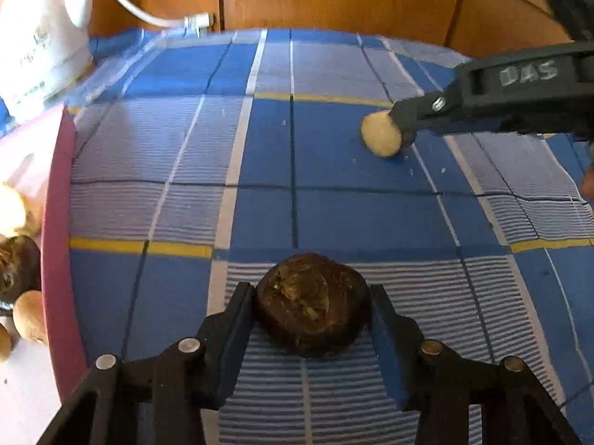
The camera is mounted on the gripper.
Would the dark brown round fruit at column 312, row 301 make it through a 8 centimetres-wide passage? yes
